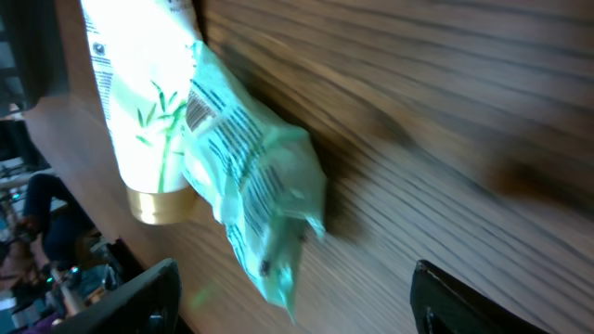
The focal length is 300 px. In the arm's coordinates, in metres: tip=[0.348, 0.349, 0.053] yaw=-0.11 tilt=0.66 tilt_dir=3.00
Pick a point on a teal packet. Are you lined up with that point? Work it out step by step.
Teal packet: pixel (252, 171)
Going straight down, the gripper lands at: (372, 202)
Error right in the picture ~ -0.034 m
Error up in the picture ~ 0.021 m
Picture right, in the arm's axes = (cos(yaw), sin(yaw)) = (cos(-0.11), sin(-0.11)) = (0.994, -0.110)
Picture up, in the arm's axes = (-sin(yaw), cos(yaw)) = (0.110, 0.994)
Move = error right * picture right + error up * picture up = -0.034 * (0.994, -0.110) + 0.021 * (0.110, 0.994) = (-0.031, 0.025) m
Target = tip + move = (0.348, 0.349) + (-0.031, 0.025) = (0.317, 0.374) m
Length of the move = sqrt((-0.031)**2 + 0.025**2) = 0.040 m
Lined up (within 0.02 m)? 0.040 >= 0.02, so no
